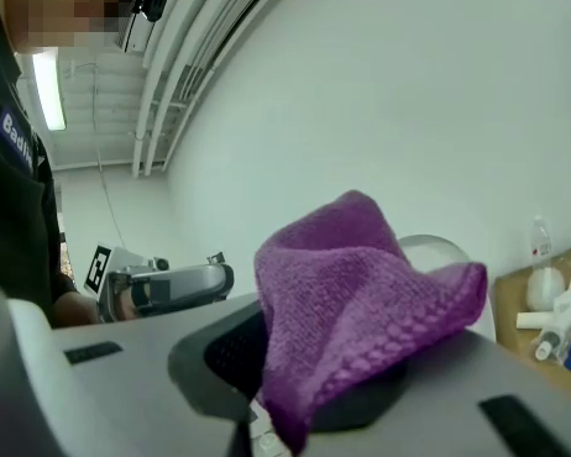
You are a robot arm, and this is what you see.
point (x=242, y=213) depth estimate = 1309 millimeters
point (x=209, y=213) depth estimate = 1658 millimeters
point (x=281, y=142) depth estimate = 929 millimeters
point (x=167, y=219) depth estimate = 2305 millimeters
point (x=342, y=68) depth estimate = 608 millimeters
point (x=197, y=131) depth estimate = 1507 millimeters
